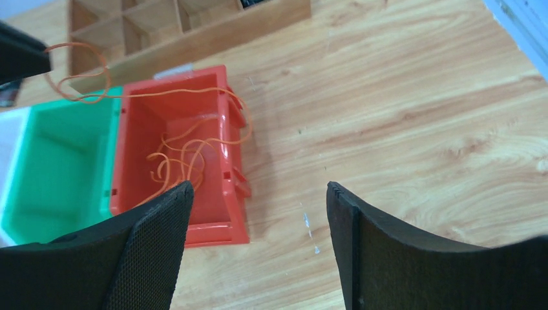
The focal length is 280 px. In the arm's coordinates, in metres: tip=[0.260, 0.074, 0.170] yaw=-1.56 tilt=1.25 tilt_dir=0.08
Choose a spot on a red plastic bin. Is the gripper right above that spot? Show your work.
Red plastic bin: pixel (154, 115)
Spot straight below the gripper: (298, 226)
Offset right in the picture ~ -0.169 m
Offset up in the picture ~ 0.132 m
Picture right, in the arm's axes = (cos(yaw), sin(yaw)) = (cos(-1.56), sin(-1.56)) = (0.011, -1.000)
Picture up, in the arm's axes = (-sin(yaw), cos(yaw)) = (1.000, 0.011)
Move = offset right * picture right + offset up * picture up = -0.169 * (0.011, -1.000) + 0.132 * (1.000, 0.011) = (0.130, 0.170) m
Target = tip + move = (0.260, 0.074) + (0.130, 0.170) = (0.390, 0.244) m
Distance to move = sqrt(0.130**2 + 0.170**2) = 0.214 m
Lined up (within 0.02 m)? 0.214 >= 0.02, so no
